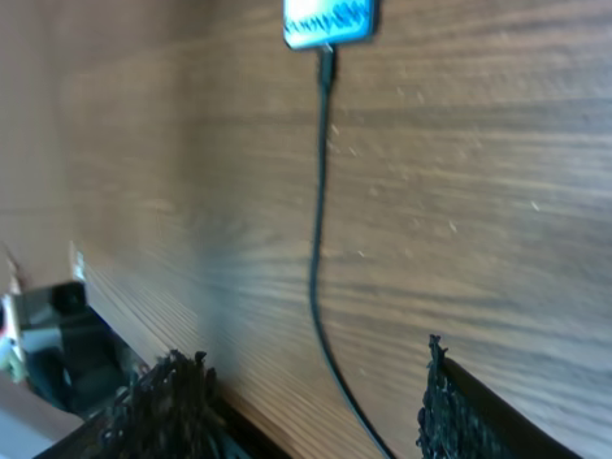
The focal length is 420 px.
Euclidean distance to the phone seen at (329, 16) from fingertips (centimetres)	21.8
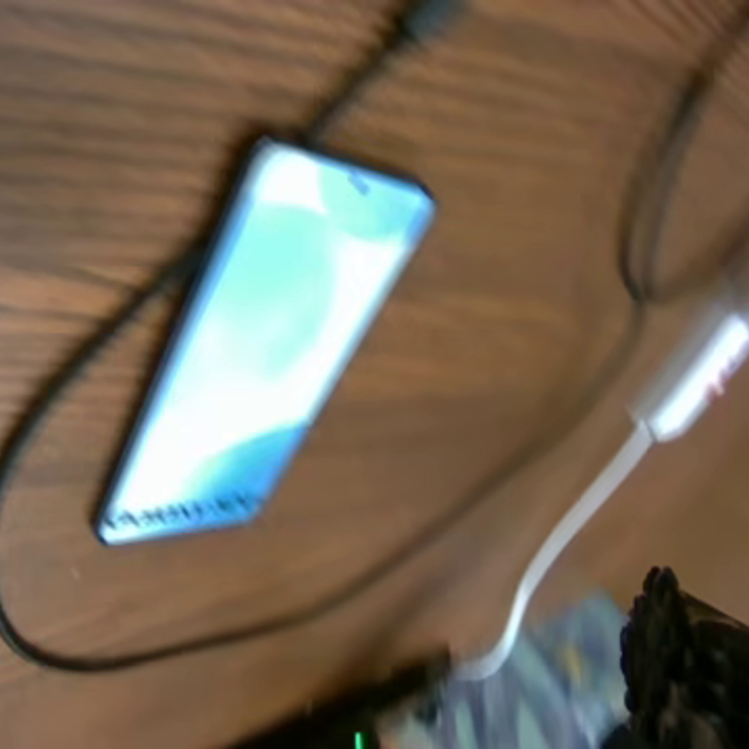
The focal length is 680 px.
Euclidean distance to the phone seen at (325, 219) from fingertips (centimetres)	13.2
